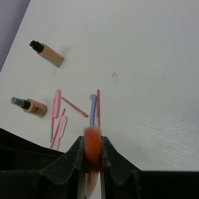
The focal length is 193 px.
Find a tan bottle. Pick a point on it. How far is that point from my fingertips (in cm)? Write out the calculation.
Where the fingertips would meet: pixel (92, 140), depth ≈ 14.9 cm
Tan bottle: pixel (48, 54), depth ≈ 49.1 cm
Ahead = object depth - fingertip depth = 49.1 - 14.9 = 34.2 cm
Right of the fingertips ≈ -11.4 cm
Down from the fingertips ≈ -17.2 cm
Total distance = sqrt(ahead^2 + right^2 + down^2) = sqrt(34.2^2 + (-11.4)^2 + (-17.2)^2) = 39.9 cm
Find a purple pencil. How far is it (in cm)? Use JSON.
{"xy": [93, 107], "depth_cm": 43.2}
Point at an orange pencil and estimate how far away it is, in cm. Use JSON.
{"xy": [93, 146], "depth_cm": 10.8}
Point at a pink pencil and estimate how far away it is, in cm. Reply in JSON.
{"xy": [57, 104], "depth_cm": 49.3}
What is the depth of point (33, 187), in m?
0.04
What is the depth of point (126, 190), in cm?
4.4
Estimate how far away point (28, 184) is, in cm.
3.4
